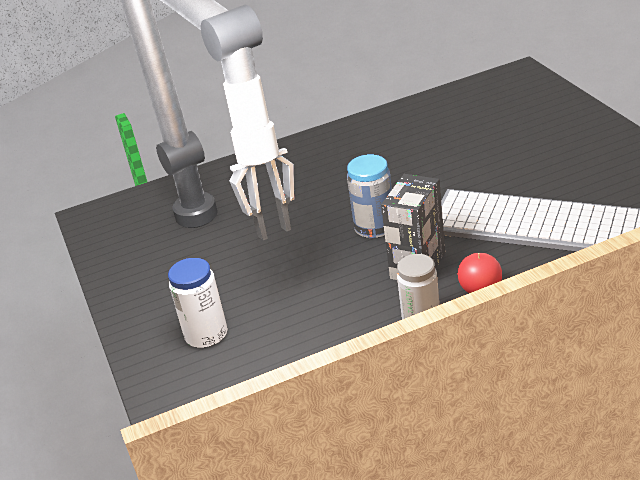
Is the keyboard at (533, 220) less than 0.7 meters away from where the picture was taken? No
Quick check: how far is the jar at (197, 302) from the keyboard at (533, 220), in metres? 0.62 meters
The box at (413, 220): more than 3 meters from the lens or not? No
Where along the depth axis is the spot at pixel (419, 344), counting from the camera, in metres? 0.98 meters
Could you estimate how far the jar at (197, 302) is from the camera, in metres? 1.53 meters
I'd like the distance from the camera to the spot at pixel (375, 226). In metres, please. 1.75 meters
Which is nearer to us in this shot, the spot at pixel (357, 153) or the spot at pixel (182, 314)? The spot at pixel (182, 314)
